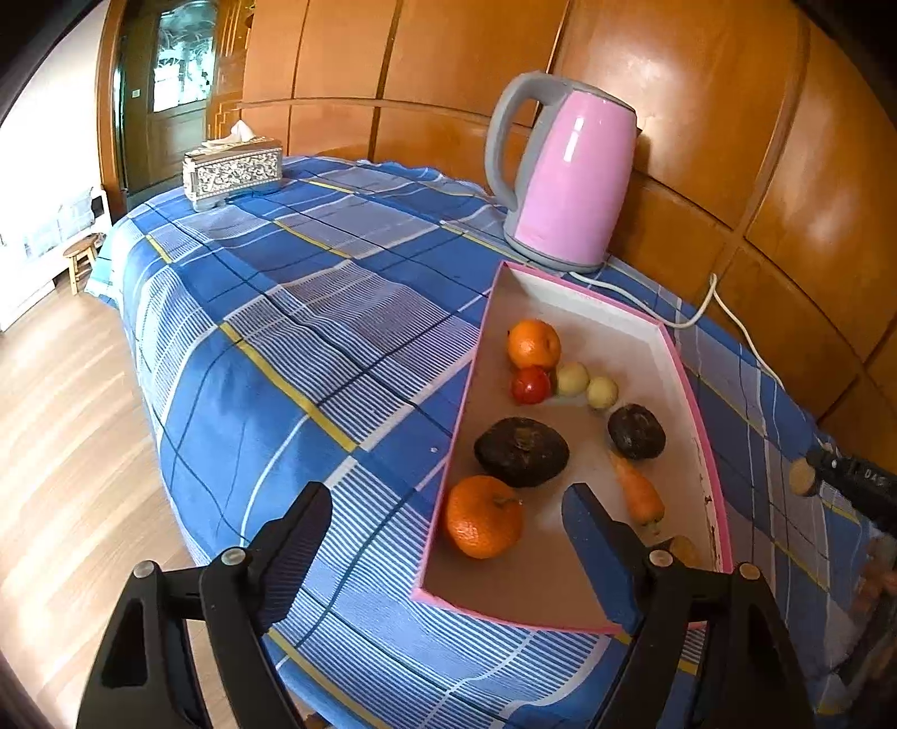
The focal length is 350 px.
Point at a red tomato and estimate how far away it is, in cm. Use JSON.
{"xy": [530, 385], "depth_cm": 21.9}
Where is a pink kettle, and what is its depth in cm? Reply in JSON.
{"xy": [565, 184], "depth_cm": 32.7}
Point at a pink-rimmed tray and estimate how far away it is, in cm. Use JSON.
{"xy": [694, 415], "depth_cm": 22.3}
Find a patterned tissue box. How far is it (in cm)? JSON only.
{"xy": [233, 174], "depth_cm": 39.2}
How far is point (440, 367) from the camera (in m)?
0.242
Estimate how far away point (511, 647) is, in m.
0.135
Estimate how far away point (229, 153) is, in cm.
36.4
